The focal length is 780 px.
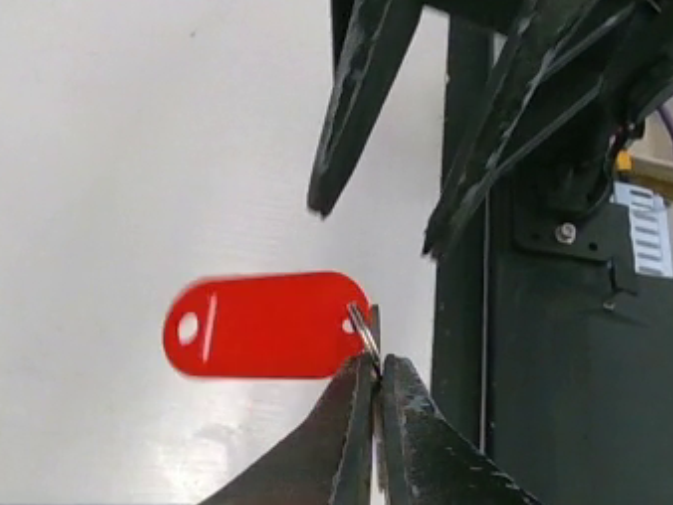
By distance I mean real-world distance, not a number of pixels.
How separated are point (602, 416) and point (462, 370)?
0.288ft

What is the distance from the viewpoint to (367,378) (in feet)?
0.430

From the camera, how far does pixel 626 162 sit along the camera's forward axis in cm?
55.2

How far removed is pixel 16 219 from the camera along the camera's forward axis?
18.20 inches

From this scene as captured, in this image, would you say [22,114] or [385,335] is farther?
[22,114]

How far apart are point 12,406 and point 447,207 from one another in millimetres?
335

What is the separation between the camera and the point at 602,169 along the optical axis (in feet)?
1.731

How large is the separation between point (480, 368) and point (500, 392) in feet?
0.065

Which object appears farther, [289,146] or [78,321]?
[289,146]

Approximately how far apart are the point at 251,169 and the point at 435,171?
4.80 inches

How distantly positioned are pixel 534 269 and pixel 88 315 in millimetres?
271

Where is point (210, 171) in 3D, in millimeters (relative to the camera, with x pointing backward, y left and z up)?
(-499, 79, 50)

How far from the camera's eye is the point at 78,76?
51.9 cm

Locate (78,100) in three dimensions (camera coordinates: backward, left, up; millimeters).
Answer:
(-509, 163, 96)

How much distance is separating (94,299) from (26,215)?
6.7 centimetres

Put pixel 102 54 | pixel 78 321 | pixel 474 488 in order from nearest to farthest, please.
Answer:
pixel 474 488 → pixel 78 321 → pixel 102 54

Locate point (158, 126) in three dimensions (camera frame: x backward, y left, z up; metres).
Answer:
(-0.509, 0.113, 0.080)

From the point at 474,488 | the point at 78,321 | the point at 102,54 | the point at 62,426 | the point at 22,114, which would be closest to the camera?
the point at 474,488

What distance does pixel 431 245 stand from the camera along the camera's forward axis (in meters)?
0.151

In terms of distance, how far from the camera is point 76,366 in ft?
1.395

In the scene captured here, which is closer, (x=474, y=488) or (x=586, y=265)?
(x=474, y=488)

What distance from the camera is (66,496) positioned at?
39.2cm

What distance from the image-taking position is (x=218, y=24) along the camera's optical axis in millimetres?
559
